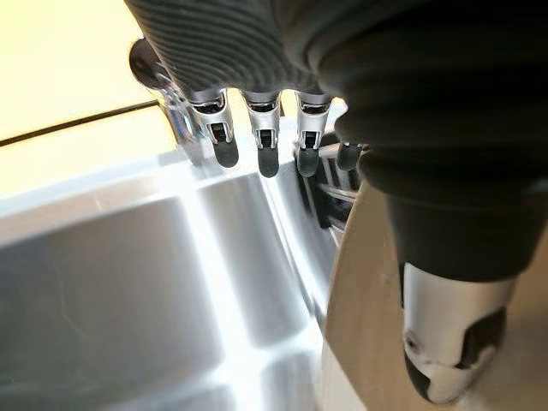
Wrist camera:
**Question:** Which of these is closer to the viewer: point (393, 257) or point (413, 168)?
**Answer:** Point (413, 168).

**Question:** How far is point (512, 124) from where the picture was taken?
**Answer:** Roughly 43 millimetres.

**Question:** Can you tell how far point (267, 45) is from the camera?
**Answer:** Roughly 67 millimetres.

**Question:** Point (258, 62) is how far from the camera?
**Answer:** Roughly 74 millimetres.

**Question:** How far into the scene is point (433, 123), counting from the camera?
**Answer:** Roughly 47 millimetres.

